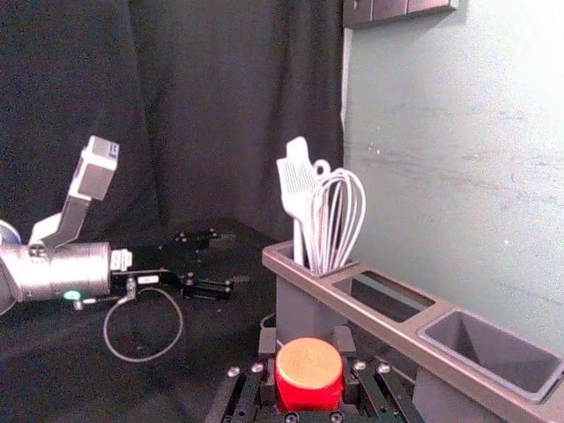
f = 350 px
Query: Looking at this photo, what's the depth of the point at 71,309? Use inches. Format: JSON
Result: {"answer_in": 19.4}
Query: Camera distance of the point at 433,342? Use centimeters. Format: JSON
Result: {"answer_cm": 19.6}
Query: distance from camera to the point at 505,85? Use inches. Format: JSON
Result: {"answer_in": 24.6}
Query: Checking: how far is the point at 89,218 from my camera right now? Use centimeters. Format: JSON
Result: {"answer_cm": 73.6}
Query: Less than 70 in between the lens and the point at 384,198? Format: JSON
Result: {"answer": true}
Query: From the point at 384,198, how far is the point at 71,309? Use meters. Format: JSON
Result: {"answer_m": 0.697}
